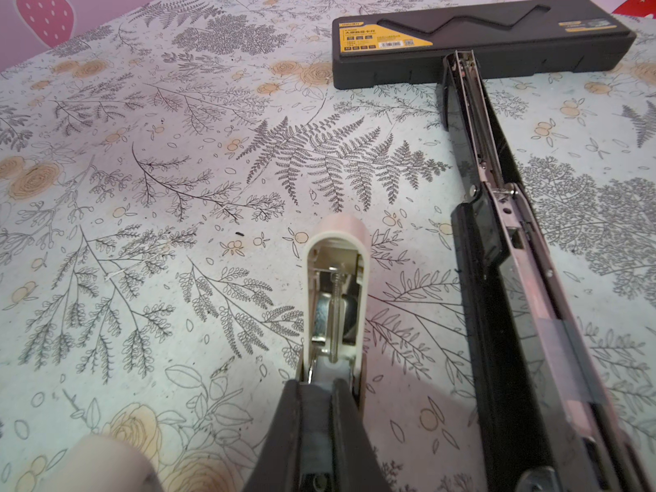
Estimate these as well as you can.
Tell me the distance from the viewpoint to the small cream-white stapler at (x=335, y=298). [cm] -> Approximately 10.0 cm.
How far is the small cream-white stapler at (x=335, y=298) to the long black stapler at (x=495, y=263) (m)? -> Approximately 0.085 m.
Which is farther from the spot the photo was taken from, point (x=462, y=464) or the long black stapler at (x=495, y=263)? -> The long black stapler at (x=495, y=263).
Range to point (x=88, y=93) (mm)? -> Approximately 283 mm.
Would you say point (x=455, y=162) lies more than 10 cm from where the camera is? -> Yes.
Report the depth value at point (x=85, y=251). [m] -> Approximately 0.175 m.
